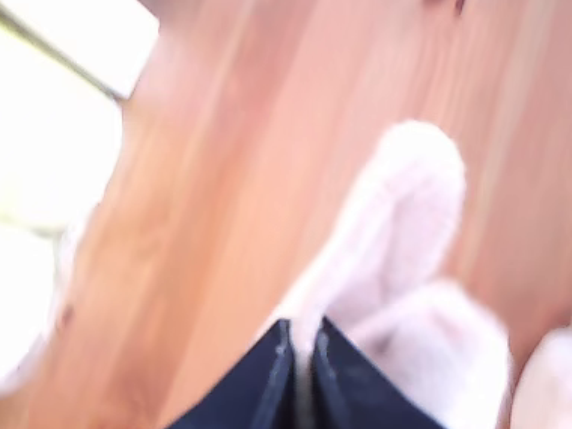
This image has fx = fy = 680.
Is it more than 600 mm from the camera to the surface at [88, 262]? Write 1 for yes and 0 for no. 0
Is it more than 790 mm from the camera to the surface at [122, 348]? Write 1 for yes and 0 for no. 0
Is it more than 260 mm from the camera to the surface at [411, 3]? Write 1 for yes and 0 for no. 1
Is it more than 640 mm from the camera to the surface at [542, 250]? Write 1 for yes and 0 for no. 0
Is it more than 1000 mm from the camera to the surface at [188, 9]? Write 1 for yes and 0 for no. 0
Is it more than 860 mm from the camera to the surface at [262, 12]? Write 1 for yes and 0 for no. 0
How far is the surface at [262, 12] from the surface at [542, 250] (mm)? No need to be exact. Best guess: 231 mm.
